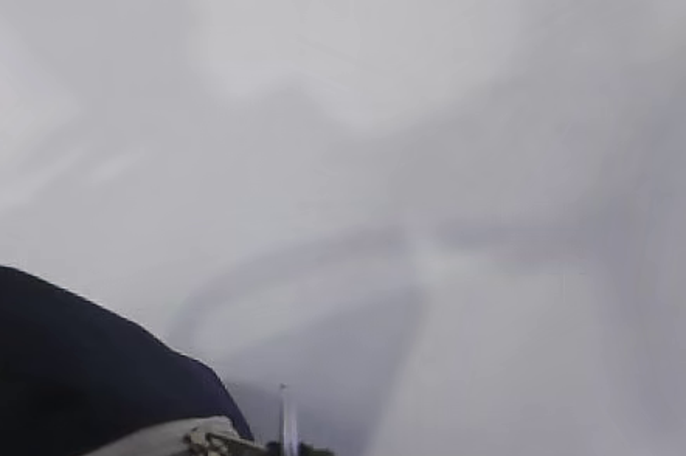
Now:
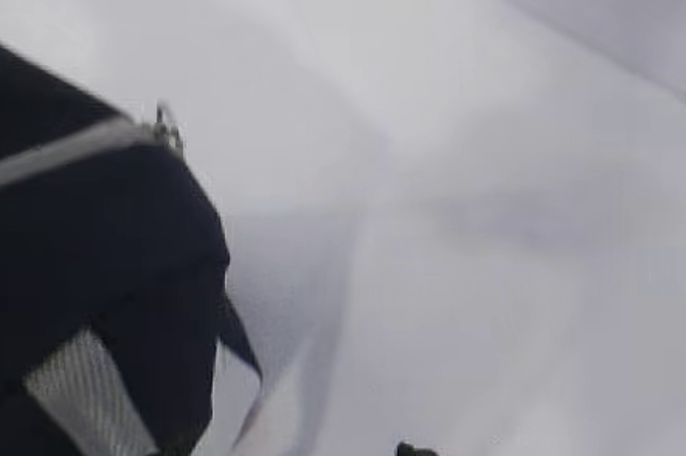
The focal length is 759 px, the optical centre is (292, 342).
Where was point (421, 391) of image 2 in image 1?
[481, 370]
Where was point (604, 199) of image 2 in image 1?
[634, 89]
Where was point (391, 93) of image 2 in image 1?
[355, 52]
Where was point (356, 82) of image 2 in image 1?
[313, 53]
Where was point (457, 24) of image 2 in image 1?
out of view
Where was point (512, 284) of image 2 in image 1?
[554, 217]
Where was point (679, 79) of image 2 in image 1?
out of view
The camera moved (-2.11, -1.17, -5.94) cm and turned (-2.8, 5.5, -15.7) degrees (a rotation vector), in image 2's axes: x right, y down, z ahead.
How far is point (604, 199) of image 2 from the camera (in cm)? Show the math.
Match in image 1: (634, 89)
Lens distortion: small
With the camera's turn undone = (634, 89) rotated by (2.8, -5.5, 15.7) degrees = (613, 149)
Disparity in y = 149 - 199 = -50 px
Pixels from centre = 149 - 342 = -193 px
Depth = (focal length * move down - pixels from centre * move ahead) / disparity = (759 * (-1.17) - (-193) * (-5.94)) / (-50) = (-888.03 - 1146.42) / (-50) = -2034.45 / (-50) = 40.7 cm
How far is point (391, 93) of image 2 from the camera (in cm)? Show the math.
Match in image 1: (355, 52)
Lens distortion: small
With the camera's turn undone = (355, 52) rotated by (2.8, -5.5, 15.7) degrees = (365, 30)
Disparity in y = 30 - 93 = -63 px
Pixels from centre = 30 - 342 = -312 px
Depth = (focal length * move down - pixels from centre * move ahead) / disparity = (759 * (-1.17) - (-312) * (-5.94)) / (-63) = (-888.03 - 1853.28) / (-63) = -2741.31 / (-63) = 43.5 cm
